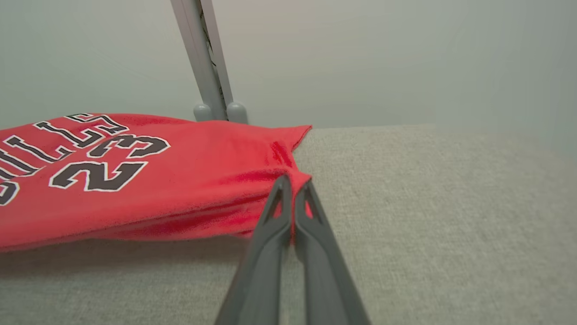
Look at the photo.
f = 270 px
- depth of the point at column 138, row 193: 7.4 inches.
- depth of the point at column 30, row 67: 19.7 inches.
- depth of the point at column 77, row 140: 10.4 inches.
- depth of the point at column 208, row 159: 8.2 inches.
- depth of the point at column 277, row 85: 20.3 inches.
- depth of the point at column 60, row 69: 19.9 inches.
